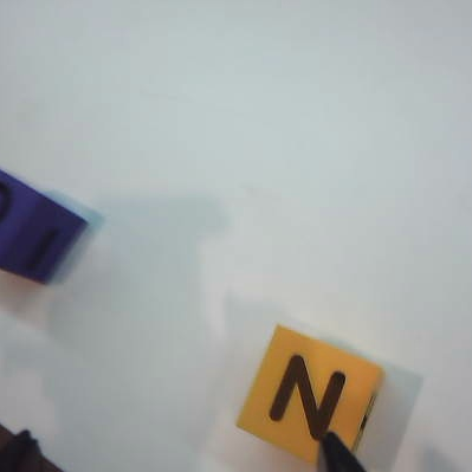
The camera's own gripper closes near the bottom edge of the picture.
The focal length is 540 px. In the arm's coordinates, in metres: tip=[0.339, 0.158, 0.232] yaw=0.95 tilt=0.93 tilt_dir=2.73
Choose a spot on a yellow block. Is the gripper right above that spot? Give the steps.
Yellow block: at (310, 394)
Going straight down, the gripper lands at: (307, 448)
Offset right in the image ≈ 0.002 m
Offset up in the image ≈ 0.023 m
Image right, in the arm's axes = (cos(yaw), sin(yaw)) = (cos(0.95), sin(0.95)) = (0.582, 0.813)
Image up, in the arm's axes = (-sin(yaw), cos(yaw)) = (-0.813, 0.582)
Move = offset right × image right + offset up × image up = 0.002 × (0.582, 0.813) + 0.023 × (-0.813, 0.582) = (-0.018, 0.015) m
New position = tip + move = (0.339, 0.158) + (-0.018, 0.015) = (0.321, 0.173) m
Distance to move = √((-0.018)² + 0.015²) = 0.023 m
Lined up (within 0.02 m)? 0.023 ≥ 0.02, so no
